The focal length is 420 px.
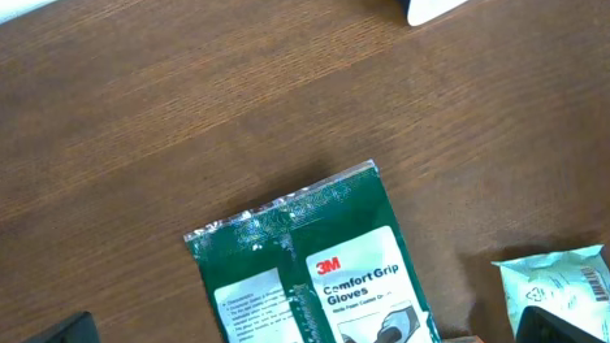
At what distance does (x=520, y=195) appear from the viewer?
0.308 m

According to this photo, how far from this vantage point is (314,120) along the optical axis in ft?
1.052

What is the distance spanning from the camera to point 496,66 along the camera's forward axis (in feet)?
1.069

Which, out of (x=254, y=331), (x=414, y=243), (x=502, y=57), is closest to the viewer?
(x=254, y=331)

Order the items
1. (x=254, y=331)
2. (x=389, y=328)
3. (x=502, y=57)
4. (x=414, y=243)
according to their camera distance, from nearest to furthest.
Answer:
(x=389, y=328)
(x=254, y=331)
(x=414, y=243)
(x=502, y=57)

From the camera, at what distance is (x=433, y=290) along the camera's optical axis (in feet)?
0.975

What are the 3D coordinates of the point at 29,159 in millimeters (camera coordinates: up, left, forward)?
(9, 208, 319)

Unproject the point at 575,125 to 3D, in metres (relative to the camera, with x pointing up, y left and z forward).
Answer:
(0.035, -0.206, 0.317)

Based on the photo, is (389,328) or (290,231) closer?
(389,328)

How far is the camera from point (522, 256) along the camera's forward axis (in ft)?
0.984

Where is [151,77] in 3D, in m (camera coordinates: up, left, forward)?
(0.072, 0.118, 0.329)

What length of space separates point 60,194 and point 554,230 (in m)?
0.365

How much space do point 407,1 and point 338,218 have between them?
165 mm

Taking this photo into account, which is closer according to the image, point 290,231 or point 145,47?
point 290,231

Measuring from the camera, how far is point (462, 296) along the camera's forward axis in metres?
0.296

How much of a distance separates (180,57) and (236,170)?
100mm

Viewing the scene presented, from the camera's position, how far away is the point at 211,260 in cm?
29.5

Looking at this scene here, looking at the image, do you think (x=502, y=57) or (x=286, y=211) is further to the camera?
(x=502, y=57)

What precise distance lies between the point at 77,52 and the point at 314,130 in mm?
195

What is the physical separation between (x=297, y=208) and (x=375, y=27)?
15.7cm

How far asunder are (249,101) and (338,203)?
0.354 ft

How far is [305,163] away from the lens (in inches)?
12.40

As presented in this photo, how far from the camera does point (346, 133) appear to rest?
0.318 m
